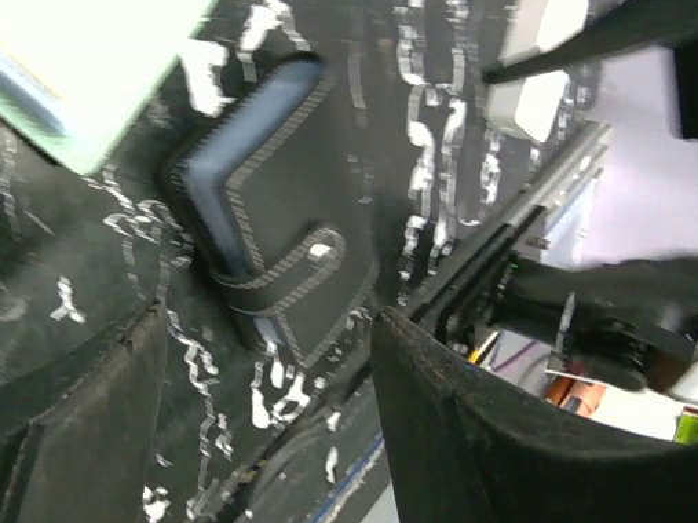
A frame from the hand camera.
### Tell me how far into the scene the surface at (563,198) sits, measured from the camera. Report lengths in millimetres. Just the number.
635

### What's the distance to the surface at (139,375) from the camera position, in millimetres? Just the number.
118

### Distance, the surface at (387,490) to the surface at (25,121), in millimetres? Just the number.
388

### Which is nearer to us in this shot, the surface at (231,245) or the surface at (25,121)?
surface at (25,121)

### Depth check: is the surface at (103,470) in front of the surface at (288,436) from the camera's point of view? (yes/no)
Yes

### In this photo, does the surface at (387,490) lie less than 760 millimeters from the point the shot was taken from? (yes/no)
Yes

